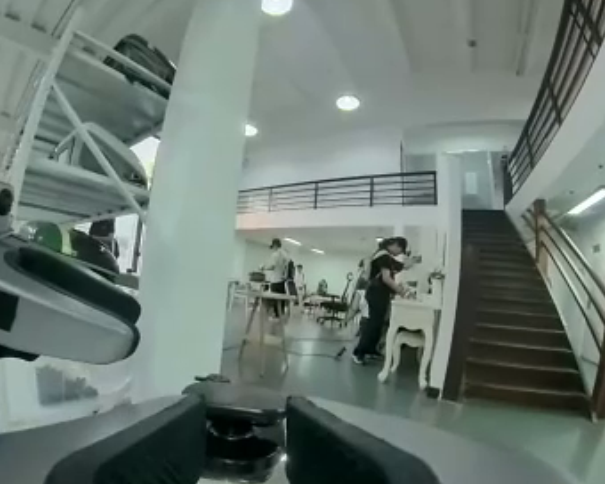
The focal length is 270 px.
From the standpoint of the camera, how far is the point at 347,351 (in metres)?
3.487

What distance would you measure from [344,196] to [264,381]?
583.5 cm

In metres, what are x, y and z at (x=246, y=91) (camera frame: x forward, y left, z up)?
(1.066, 0.217, 0.647)

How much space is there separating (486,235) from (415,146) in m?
3.563

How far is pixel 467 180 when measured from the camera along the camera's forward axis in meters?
6.640

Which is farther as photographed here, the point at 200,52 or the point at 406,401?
the point at 406,401

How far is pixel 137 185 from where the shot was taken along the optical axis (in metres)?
1.001

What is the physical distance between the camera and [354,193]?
7.152 m

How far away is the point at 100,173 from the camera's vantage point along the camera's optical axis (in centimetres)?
83.3

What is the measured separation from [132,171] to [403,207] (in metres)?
6.294

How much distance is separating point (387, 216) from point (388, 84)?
331.9 centimetres

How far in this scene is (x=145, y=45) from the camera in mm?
866

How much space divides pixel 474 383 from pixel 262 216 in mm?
6588

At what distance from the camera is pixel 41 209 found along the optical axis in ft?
3.748

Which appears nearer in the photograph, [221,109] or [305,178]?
[221,109]

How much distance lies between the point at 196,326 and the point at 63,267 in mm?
788

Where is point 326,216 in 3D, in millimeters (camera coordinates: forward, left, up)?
(7116, -629, 673)

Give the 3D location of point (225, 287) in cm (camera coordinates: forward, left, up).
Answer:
(96.2, 28.5, -16.8)

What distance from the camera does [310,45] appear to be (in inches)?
212.23

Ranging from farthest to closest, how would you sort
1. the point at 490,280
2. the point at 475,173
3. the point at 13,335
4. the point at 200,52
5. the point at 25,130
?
the point at 475,173
the point at 490,280
the point at 200,52
the point at 25,130
the point at 13,335

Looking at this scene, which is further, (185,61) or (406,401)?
(406,401)

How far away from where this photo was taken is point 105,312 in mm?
112

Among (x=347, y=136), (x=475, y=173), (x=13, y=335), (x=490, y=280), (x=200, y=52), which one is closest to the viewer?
(x=13, y=335)
